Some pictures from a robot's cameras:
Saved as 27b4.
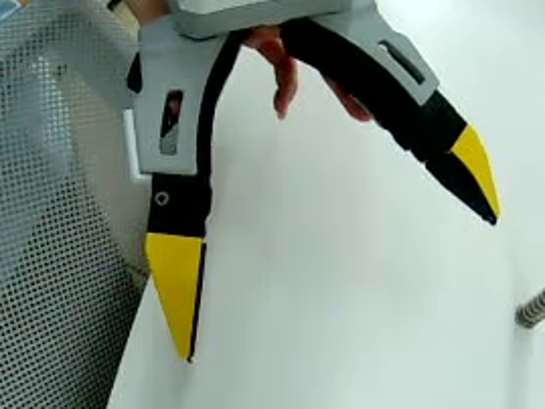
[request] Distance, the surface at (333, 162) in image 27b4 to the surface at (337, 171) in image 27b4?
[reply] 0.3 inches
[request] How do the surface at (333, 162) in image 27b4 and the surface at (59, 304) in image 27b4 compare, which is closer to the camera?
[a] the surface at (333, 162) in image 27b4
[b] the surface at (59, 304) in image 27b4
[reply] b
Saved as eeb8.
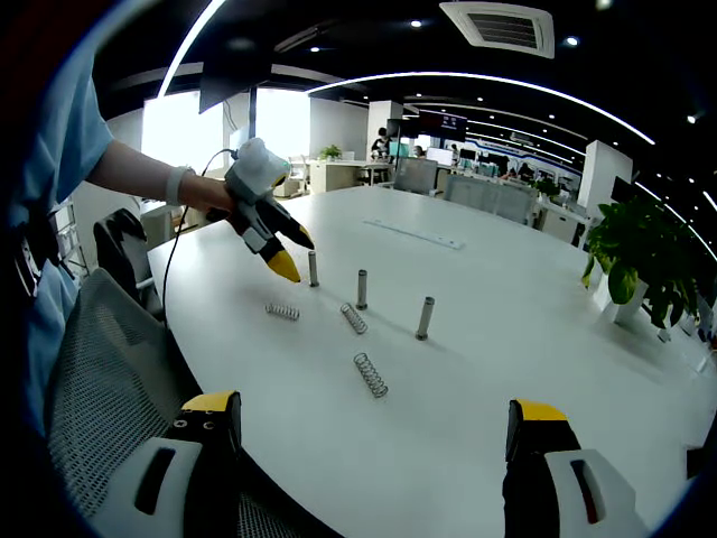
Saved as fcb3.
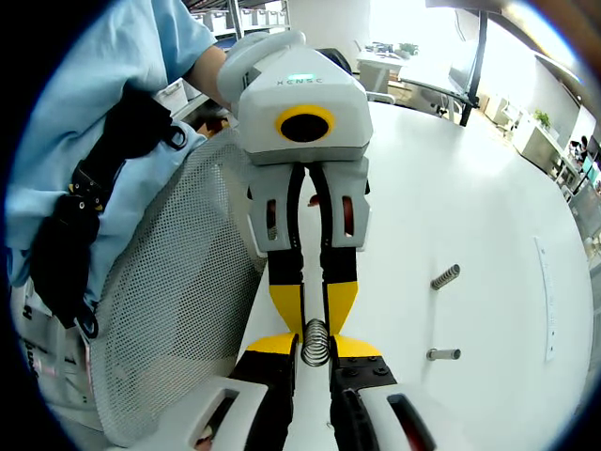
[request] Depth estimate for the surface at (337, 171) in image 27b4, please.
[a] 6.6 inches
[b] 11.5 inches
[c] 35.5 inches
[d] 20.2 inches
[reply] b
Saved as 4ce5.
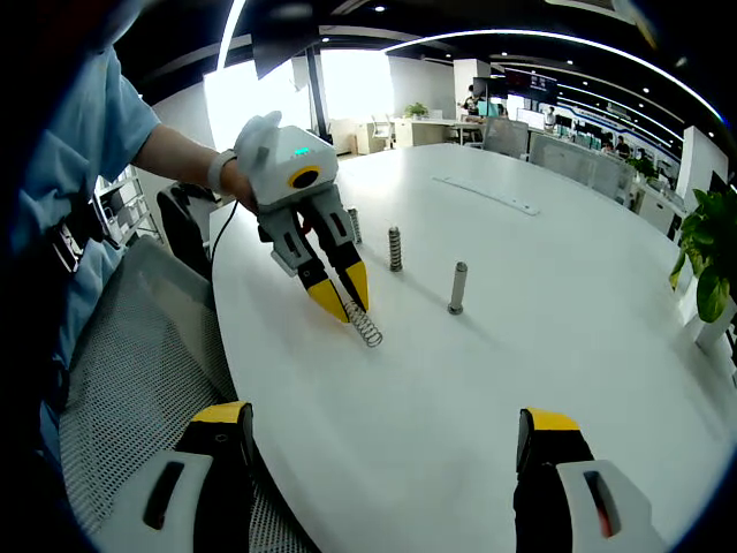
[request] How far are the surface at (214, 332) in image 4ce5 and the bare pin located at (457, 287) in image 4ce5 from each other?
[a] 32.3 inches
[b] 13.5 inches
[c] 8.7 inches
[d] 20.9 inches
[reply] b
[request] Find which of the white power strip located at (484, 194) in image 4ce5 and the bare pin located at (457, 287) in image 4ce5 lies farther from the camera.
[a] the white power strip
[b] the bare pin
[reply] a
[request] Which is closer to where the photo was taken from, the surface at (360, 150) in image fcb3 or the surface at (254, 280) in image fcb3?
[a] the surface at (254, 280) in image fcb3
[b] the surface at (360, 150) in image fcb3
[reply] b
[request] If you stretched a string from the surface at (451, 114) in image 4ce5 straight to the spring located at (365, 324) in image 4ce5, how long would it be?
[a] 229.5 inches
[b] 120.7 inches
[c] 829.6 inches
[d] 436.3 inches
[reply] a
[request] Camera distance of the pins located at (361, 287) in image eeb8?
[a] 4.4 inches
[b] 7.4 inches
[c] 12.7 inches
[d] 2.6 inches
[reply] c
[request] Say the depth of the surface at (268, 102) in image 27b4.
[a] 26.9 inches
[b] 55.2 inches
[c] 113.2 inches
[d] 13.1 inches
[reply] d
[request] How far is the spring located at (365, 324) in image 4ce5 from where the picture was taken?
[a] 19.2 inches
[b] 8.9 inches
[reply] b
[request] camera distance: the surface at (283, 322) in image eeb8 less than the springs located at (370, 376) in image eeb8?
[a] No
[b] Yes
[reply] a
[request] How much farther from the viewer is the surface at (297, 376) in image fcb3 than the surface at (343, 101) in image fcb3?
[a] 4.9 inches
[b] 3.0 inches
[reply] a
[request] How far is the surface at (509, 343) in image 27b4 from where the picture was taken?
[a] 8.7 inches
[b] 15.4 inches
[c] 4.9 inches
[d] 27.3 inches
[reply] a
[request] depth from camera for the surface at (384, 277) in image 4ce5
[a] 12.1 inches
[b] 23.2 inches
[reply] a
